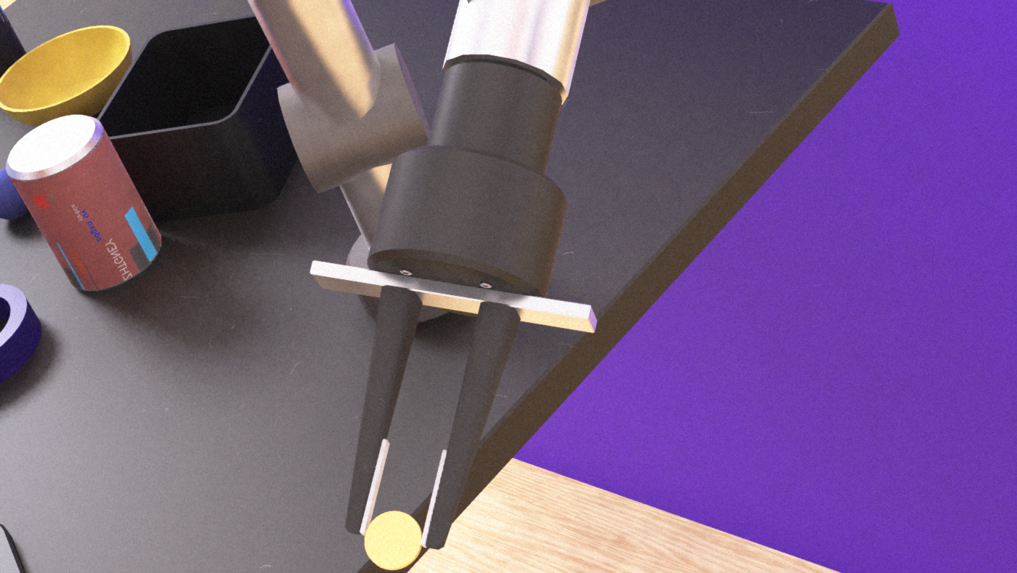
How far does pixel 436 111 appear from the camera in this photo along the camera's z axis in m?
0.867

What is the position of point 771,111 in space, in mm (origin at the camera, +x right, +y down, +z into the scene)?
(178, -118, 1391)

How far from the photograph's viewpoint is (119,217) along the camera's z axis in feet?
4.788

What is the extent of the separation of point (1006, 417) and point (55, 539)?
97.4cm

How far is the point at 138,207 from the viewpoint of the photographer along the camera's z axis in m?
1.478

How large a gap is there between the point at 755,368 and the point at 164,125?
2.502 ft

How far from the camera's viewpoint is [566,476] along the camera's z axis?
254.2cm

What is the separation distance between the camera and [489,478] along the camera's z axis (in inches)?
48.51

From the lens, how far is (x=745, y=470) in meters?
2.264

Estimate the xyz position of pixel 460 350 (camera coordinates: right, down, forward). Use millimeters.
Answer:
(-30, 40, 1297)

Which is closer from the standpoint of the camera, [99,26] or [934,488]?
[99,26]

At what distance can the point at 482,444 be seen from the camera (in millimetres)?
1222

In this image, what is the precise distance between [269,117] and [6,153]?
308mm

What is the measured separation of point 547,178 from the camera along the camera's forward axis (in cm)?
84.1

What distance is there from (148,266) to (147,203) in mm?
60

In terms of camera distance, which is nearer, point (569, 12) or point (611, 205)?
point (569, 12)

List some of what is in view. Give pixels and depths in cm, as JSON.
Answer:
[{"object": "can", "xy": [84, 203], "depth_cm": 143.9}, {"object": "bowl", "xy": [66, 75], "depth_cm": 175.4}]

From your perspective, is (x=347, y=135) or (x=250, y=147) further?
(x=250, y=147)
